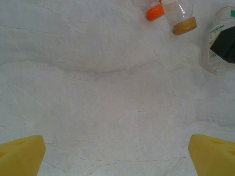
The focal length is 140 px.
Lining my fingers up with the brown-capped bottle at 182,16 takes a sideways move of 12.6 centimetres right.
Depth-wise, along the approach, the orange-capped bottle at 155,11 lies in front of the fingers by 22.4 centimetres.
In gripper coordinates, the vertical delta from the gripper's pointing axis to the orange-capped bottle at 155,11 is 8.5 centimetres up.
